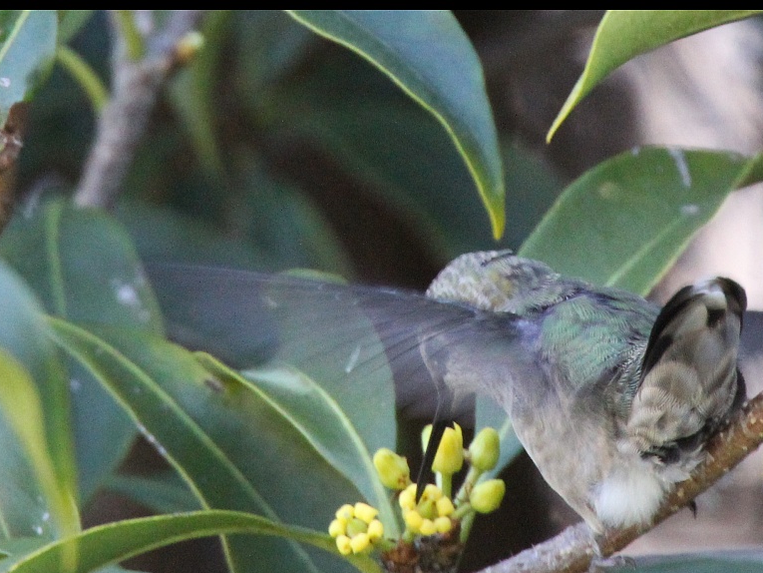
Q: Say which is nearer to the lens: the hummingbird near (x=528, y=358) or the tree branch near (x=574, y=545).
A: The tree branch
Q: I'm curious how wide the hummingbird near (x=528, y=358) is. Use m.
A: Approx. 0.031 meters
Q: I'd like the real length of the hummingbird near (x=528, y=358), please. Use m.
A: Approx. 0.101 meters
